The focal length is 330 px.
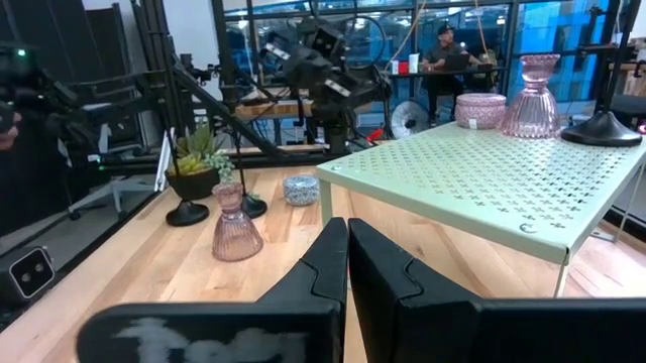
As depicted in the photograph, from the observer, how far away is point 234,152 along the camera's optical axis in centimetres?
80.9

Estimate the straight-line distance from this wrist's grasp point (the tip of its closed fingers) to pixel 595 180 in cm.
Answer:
24.3

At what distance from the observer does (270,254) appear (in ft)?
1.427

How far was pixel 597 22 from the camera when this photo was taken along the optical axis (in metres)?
3.279

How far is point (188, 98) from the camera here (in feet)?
2.406

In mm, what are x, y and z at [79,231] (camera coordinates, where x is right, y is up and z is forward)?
(-1850, -375, 2488)

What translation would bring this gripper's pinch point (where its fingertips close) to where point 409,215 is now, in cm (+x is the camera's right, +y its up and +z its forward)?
(12.3, -3.3, 40.0)

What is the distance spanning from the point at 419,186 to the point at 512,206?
7.0 centimetres

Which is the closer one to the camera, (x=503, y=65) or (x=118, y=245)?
(x=118, y=245)

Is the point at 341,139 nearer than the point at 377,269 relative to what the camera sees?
No

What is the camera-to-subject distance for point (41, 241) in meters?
2.382

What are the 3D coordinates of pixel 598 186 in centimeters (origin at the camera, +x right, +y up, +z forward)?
(20.3, -0.3, 24.1)

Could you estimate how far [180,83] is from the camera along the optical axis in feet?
2.358

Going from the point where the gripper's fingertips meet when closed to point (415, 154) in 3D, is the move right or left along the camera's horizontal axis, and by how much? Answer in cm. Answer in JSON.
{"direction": "right", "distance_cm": 8.8}

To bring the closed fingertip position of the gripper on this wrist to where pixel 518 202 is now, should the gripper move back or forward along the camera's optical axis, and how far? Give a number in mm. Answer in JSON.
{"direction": "forward", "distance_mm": 121}

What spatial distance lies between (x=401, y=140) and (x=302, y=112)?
1.309 meters

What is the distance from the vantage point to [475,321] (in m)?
0.038

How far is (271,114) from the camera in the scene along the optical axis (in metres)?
1.756

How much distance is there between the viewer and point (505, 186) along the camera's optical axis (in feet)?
0.849

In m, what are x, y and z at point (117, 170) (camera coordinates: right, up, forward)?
(-0.505, 0.028, 0.809)

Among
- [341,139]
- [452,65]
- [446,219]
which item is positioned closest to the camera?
[446,219]

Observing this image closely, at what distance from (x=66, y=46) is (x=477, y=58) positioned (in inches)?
152.64

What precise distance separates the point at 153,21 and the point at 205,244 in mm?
480

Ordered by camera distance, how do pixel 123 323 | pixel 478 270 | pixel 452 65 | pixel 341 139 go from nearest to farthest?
pixel 123 323 → pixel 478 270 → pixel 341 139 → pixel 452 65

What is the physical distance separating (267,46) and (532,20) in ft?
13.850

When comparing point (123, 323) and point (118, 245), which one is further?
point (118, 245)

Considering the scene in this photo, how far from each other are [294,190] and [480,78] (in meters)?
3.598
